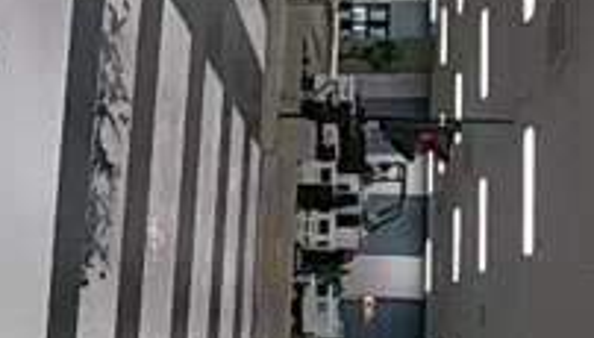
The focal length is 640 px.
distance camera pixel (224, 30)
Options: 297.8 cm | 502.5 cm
502.5 cm
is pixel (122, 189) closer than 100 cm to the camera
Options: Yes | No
No
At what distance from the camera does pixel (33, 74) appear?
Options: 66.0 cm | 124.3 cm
66.0 cm
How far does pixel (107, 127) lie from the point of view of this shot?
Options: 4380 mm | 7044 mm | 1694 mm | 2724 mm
2724 mm
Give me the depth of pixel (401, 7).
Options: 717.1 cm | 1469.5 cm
1469.5 cm
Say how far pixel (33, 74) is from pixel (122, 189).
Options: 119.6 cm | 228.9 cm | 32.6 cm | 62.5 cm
228.9 cm
